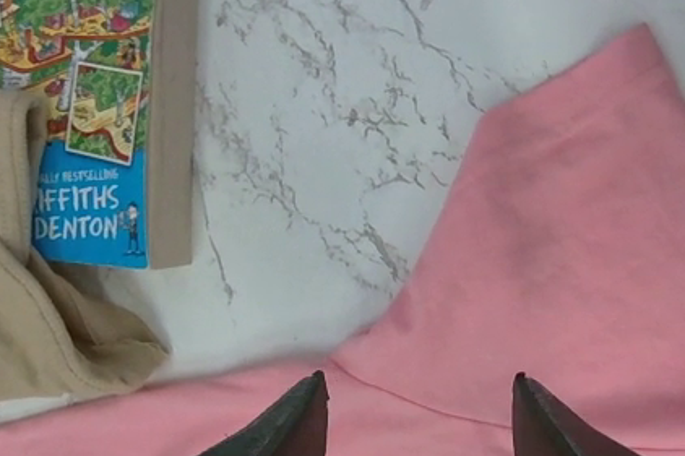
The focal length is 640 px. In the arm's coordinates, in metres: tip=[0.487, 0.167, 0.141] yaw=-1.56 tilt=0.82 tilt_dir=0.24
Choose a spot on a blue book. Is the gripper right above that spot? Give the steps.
Blue book: pixel (47, 5)
Spot straight below the gripper: (485, 334)
Gap right in the image ≈ -0.183 m
Gap up in the image ≈ 0.140 m
Image right, in the arm's axes = (cos(yaw), sin(yaw)) = (cos(-1.56), sin(-1.56)) = (0.011, -1.000)
Image up, in the arm's axes = (-sin(yaw), cos(yaw)) = (1.000, 0.011)
Move = gap right × image right + gap up × image up = -0.183 × (0.011, -1.000) + 0.140 × (1.000, 0.011) = (0.138, 0.185) m
Goal = tip + move = (0.487, 0.167) + (0.138, 0.185) = (0.625, 0.352) m
Distance to move = √(0.138² + 0.185²) = 0.231 m
Lined up (within 0.02 m)? 0.231 ≥ 0.02, so no
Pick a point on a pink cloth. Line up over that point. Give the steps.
Pink cloth: pixel (588, 262)
Spot straight below the gripper: (485, 334)
Gap right in the image ≈ 0.041 m
Gap up in the image ≈ 0.029 m
Image right, in the arm's axes = (cos(yaw), sin(yaw)) = (cos(-1.56), sin(-1.56)) = (0.011, -1.000)
Image up, in the arm's axes = (-sin(yaw), cos(yaw)) = (1.000, 0.011)
Move = gap right × image right + gap up × image up = 0.041 × (0.011, -1.000) + 0.029 × (1.000, 0.011) = (0.029, -0.041) m
Goal = tip + move = (0.487, 0.167) + (0.029, -0.041) = (0.516, 0.126) m
Distance to move = √(0.029² + (-0.041)²) = 0.050 m
Already lined up (within 0.02 m)? 0.050 ≥ 0.02, so no
